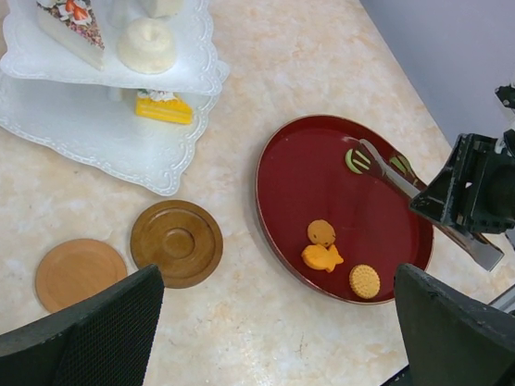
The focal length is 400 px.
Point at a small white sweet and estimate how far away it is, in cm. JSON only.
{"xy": [147, 45], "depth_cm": 39.2}
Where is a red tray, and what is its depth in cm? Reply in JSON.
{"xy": [307, 187], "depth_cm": 59.6}
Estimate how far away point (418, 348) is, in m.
0.12
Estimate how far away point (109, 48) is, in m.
0.40
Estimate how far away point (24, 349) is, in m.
0.07
